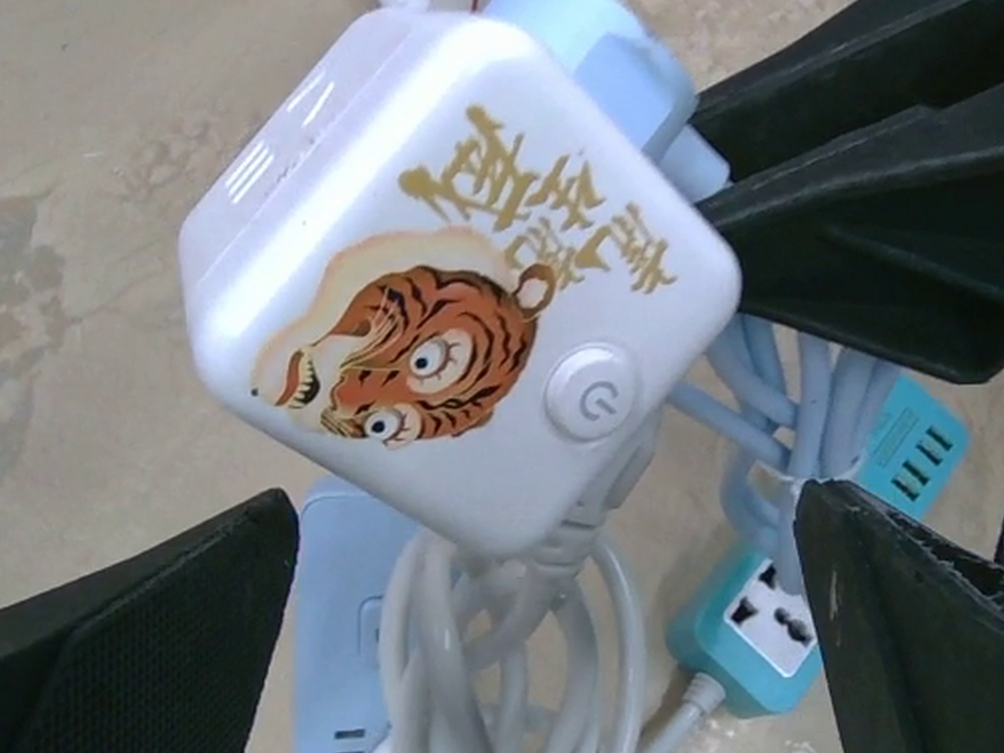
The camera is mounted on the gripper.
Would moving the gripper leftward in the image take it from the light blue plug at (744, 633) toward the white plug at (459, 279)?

yes

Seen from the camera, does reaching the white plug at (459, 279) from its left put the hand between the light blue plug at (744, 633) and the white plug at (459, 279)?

no

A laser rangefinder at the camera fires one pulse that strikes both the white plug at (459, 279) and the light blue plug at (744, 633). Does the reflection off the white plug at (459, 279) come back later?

no

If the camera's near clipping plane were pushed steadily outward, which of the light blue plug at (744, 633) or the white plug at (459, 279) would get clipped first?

the white plug

